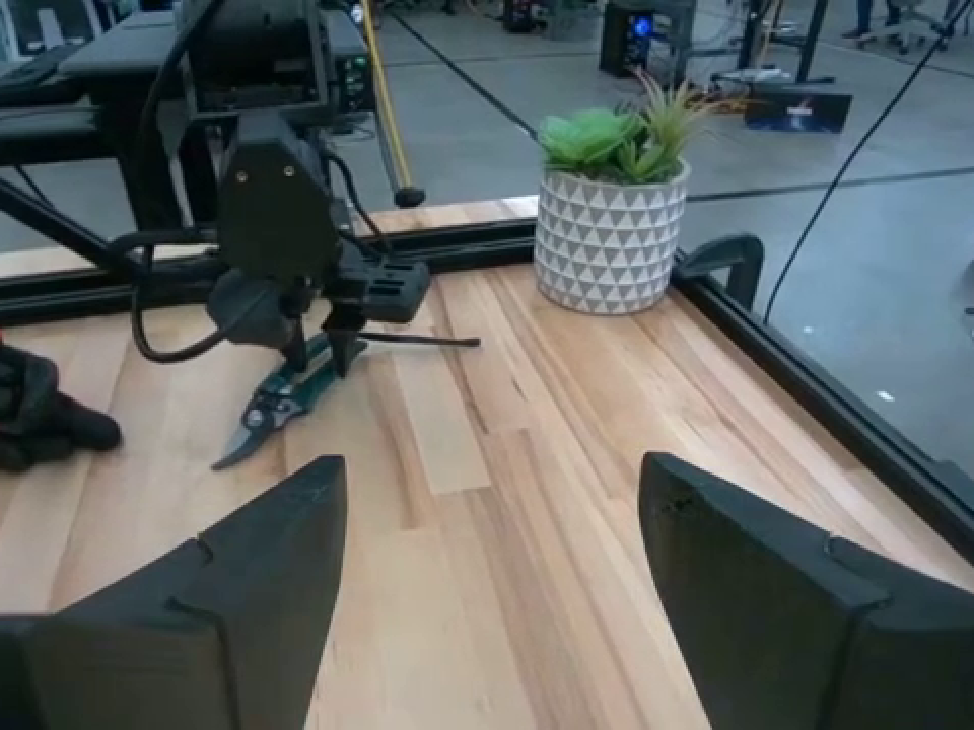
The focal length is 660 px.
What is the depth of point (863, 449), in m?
0.449
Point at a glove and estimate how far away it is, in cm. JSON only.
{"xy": [15, 424], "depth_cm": 45.6}
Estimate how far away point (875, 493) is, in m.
0.425
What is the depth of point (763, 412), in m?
0.494
